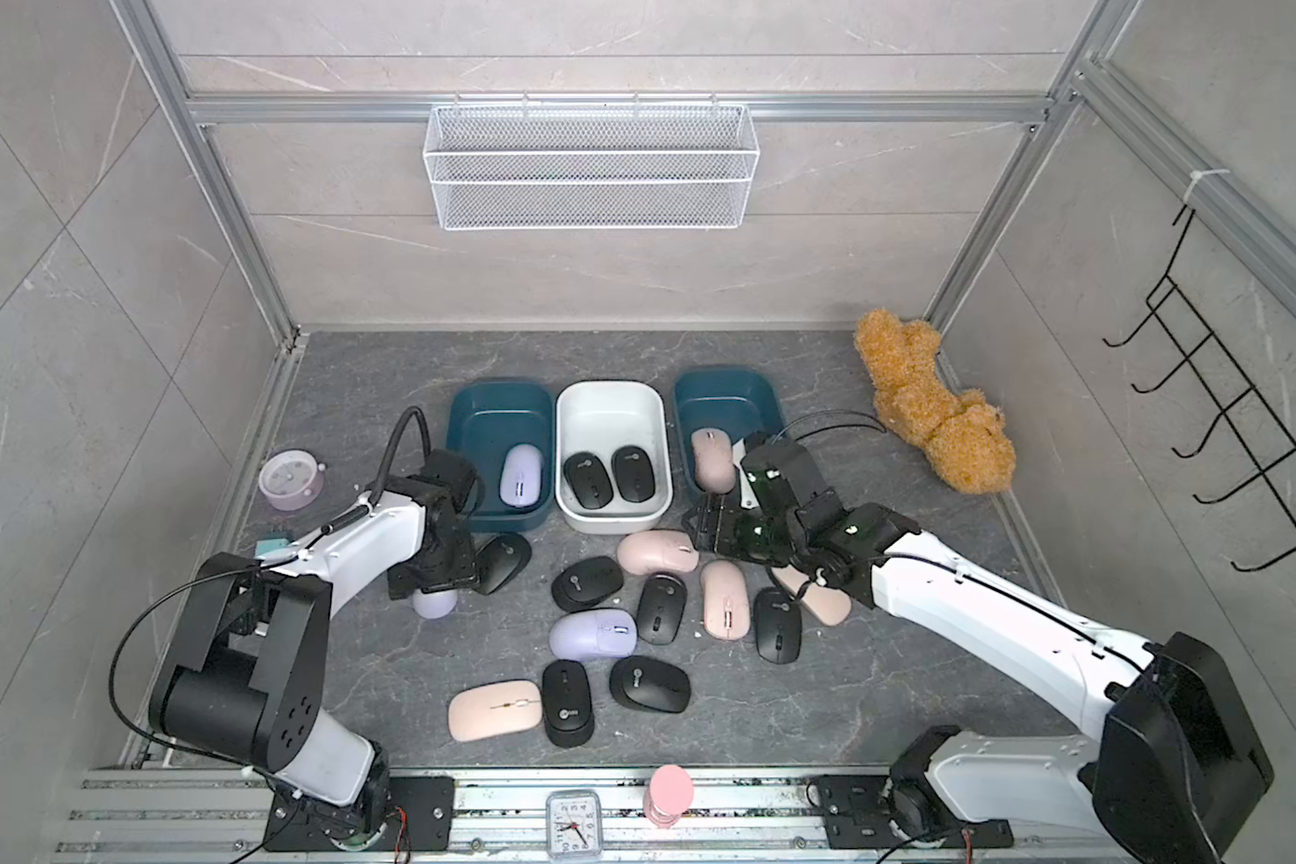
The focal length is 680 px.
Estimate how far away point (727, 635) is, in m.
0.865
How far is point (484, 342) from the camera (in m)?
1.221
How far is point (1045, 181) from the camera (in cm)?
100.2
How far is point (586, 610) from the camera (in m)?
0.885
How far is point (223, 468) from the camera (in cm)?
108.2
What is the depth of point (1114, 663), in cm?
44.4
